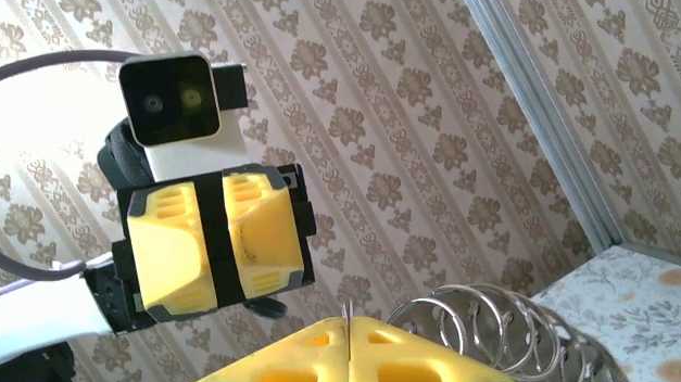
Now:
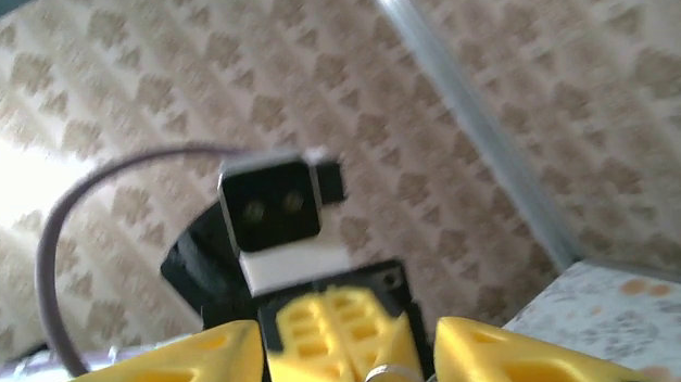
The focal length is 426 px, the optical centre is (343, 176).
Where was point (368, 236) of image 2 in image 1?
[399, 195]
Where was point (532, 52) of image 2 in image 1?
[600, 13]
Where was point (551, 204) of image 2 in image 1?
[595, 182]
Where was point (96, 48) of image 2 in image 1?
out of view
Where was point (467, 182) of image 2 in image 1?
[508, 151]
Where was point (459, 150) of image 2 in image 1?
[504, 116]
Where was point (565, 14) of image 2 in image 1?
out of view
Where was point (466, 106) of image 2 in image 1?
[517, 70]
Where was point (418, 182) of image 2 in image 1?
[456, 145]
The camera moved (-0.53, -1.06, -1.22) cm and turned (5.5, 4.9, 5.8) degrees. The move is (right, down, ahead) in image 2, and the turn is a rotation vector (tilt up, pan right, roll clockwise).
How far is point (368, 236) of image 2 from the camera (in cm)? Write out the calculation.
Same point in image 1: (399, 195)
Lens distortion: small
Without the rotation = (399, 195) rotated by (-5.5, -4.9, -5.8) degrees = (366, 232)
Parallax in y = 232 - 236 = -4 px, too small to triangulate
Estimated depth ≈ 79.2 cm
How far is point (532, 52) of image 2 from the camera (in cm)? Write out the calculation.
Same point in image 1: (600, 13)
Lens distortion: small
Without the rotation = (600, 13) rotated by (-5.5, -4.9, -5.8) degrees = (531, 43)
Parallax in y = 43 - 52 = -9 px, too small to triangulate
Estimated depth ≈ 61.7 cm
